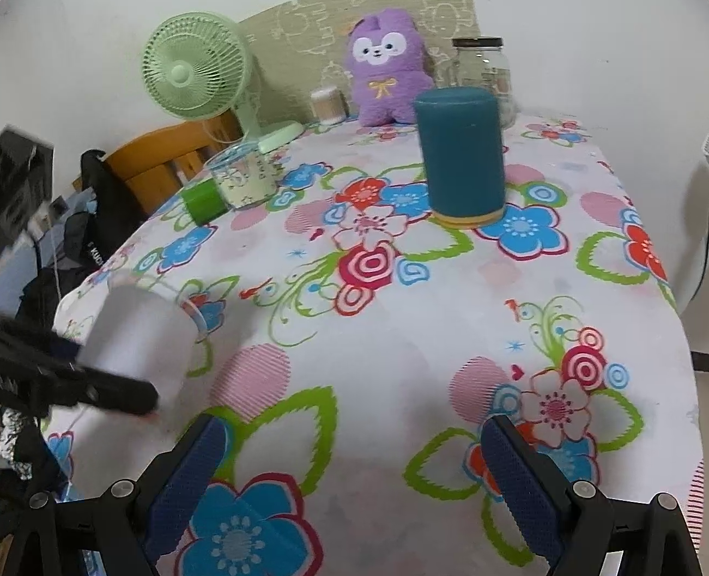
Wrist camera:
### Estimate the camera's range to the teal cylinder at 461,155.
219 mm

### Would you say pixel 314,64 is behind the green cup at 200,199, depth-wise, from the camera's view? True or false?
true

### The teal cylinder at 461,155 is how far from pixel 289,461?
226 mm

### Does pixel 504,85 lie beyond 260 mm of the camera? True or false?
true

### Compute the depth of the green fan at 198,70 in camera coordinates.
421 mm

### Based on this photo, what's the distance between pixel 526,268 and pixel 504,85?
329 mm

